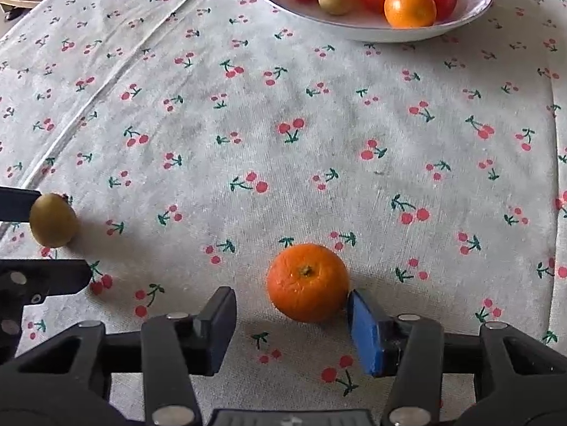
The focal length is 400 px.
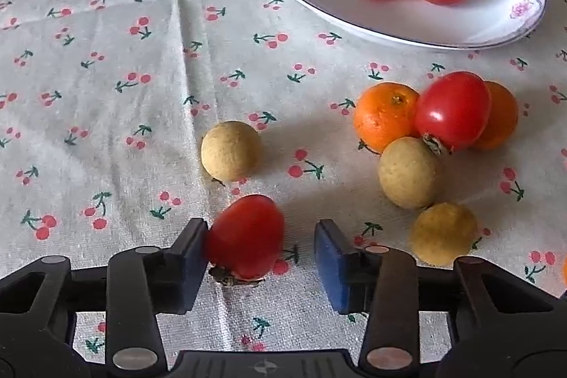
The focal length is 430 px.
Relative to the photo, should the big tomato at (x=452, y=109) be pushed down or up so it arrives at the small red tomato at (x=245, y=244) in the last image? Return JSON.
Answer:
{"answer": "down"}
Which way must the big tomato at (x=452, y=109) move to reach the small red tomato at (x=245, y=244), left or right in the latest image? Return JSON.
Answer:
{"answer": "left"}
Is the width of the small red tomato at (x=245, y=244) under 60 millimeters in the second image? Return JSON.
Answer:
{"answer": true}
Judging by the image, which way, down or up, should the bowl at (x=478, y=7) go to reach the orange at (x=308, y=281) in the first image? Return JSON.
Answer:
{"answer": "down"}
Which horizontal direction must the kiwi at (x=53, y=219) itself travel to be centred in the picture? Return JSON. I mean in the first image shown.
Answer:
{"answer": "right"}
